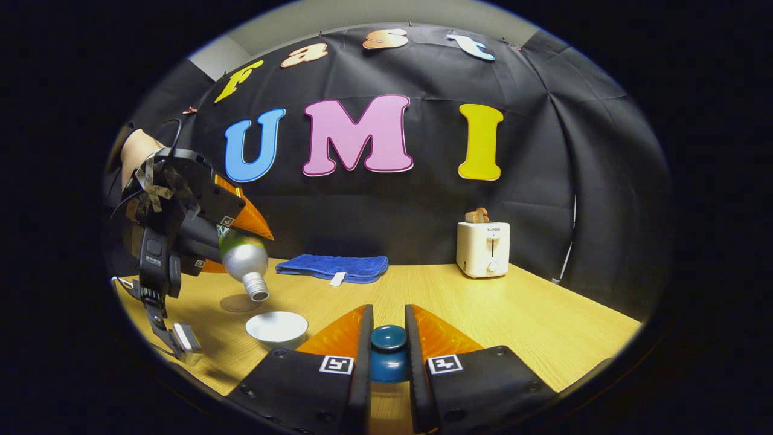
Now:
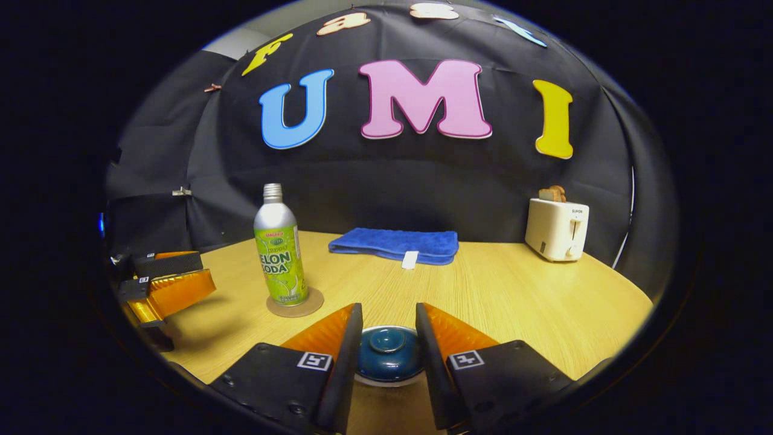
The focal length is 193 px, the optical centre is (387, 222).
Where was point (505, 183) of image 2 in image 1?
[430, 209]
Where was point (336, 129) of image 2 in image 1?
[283, 167]
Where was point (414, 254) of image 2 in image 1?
[342, 274]
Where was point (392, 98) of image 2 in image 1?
[328, 138]
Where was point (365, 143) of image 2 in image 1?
[305, 180]
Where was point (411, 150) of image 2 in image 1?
[343, 185]
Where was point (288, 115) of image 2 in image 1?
[247, 150]
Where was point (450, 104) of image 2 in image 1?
[377, 141]
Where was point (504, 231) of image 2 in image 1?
[435, 253]
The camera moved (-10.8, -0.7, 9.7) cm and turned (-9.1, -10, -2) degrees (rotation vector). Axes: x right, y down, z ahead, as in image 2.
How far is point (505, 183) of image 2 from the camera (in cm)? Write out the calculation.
Match in image 1: (430, 209)
Lens distortion: too large to triangulate
Depth by eye: about 51.9 cm
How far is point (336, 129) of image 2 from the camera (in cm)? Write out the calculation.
Match in image 1: (283, 167)
Lens distortion: too large to triangulate
Depth by eye: about 57.1 cm
